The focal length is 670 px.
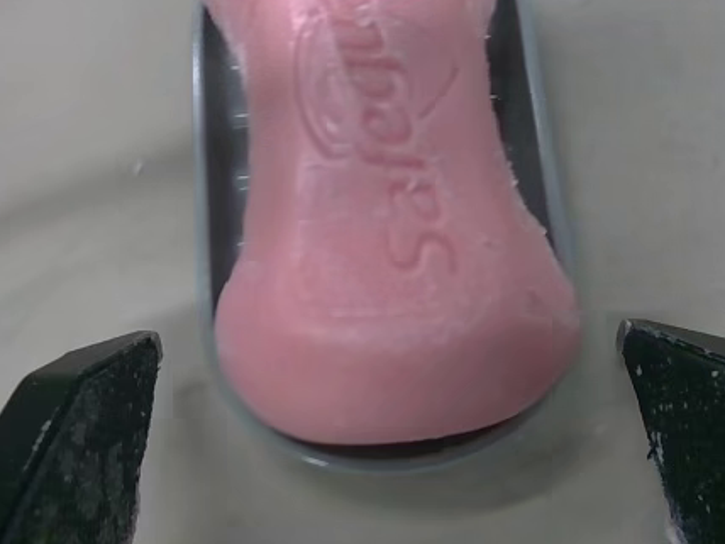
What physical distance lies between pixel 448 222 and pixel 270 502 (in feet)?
0.163

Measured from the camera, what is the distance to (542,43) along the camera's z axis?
114mm

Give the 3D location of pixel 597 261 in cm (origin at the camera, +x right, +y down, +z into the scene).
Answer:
(3.6, -0.2, 10.4)

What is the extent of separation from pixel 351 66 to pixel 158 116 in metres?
0.045

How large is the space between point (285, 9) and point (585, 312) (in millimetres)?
62

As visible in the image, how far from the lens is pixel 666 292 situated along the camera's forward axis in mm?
102

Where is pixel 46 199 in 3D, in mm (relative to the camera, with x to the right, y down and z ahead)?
(-54, -13, 112)

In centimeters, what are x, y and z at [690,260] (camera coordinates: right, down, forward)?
(5.0, -0.2, 10.3)

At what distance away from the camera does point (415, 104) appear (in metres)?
0.085

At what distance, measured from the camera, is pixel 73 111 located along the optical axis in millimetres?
116

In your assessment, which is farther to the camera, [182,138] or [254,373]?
[182,138]

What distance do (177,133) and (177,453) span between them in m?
0.053

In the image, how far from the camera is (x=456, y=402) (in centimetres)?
8.2

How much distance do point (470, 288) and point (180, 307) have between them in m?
0.050

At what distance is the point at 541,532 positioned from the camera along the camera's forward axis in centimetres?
9.4

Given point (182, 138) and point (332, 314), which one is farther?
point (182, 138)

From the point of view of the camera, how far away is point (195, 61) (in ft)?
0.381

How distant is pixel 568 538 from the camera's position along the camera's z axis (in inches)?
3.70

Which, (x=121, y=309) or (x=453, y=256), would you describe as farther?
(x=121, y=309)

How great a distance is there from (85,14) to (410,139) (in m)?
0.076

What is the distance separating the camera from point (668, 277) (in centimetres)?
10.2
